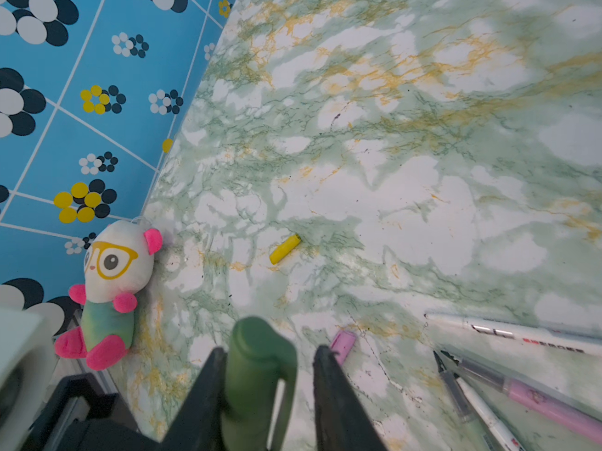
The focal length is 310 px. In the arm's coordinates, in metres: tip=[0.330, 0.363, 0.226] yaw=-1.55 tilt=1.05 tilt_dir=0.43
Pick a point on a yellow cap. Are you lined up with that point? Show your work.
Yellow cap: at (284, 247)
Where the gripper would land if it went straight down: (411, 356)
Error right in the image ≈ -0.110 m
Error up in the image ≈ 0.099 m
Image right, in the arm's axes = (cos(yaw), sin(yaw)) = (cos(-1.55), sin(-1.55)) = (0.021, -1.000)
Image up, in the arm's axes = (-sin(yaw), cos(yaw)) = (1.000, 0.021)
Move = error right * image right + error up * image up = -0.110 * (0.021, -1.000) + 0.099 * (1.000, 0.021) = (0.097, 0.112) m
Goal = tip + move = (0.330, 0.363) + (0.097, 0.112) = (0.427, 0.475) m
Distance to move = sqrt(0.097^2 + 0.112^2) = 0.148 m
Lined up (within 0.02 m)? 0.148 >= 0.02, so no
